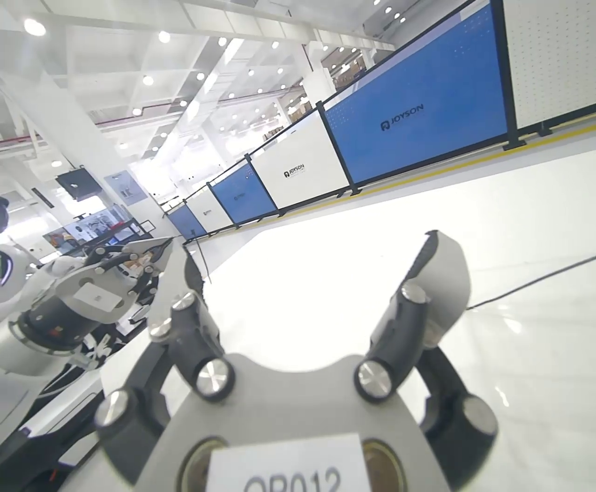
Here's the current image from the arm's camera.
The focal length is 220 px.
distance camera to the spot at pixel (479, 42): 148.5 centimeters
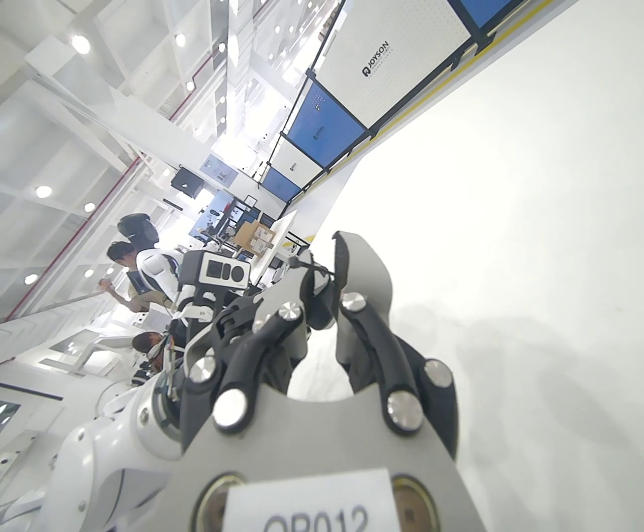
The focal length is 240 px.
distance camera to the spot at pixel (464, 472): 13.0 centimeters
